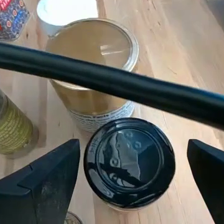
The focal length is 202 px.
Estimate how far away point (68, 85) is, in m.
0.109
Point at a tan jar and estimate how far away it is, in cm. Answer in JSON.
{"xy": [81, 46], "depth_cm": 12.4}
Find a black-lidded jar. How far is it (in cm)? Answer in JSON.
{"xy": [129, 160], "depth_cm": 9.5}
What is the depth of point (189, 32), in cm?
27.6
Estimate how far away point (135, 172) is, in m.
0.092
